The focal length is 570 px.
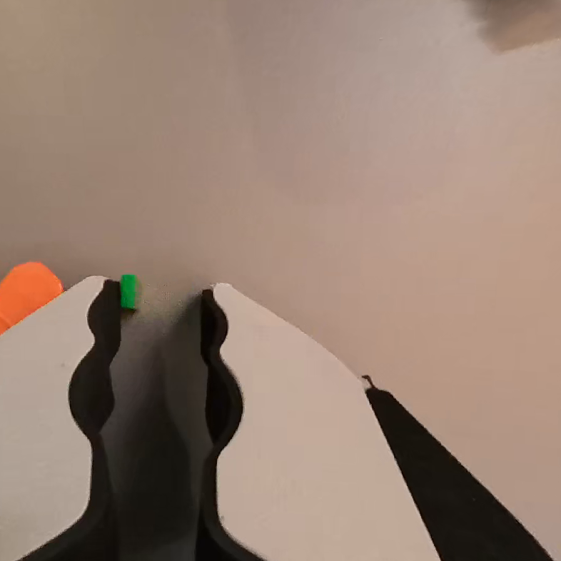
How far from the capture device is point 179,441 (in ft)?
0.469

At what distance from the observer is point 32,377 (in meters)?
0.088

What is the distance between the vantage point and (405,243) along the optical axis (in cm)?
15.7

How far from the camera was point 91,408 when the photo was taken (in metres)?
0.093

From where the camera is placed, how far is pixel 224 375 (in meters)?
0.097
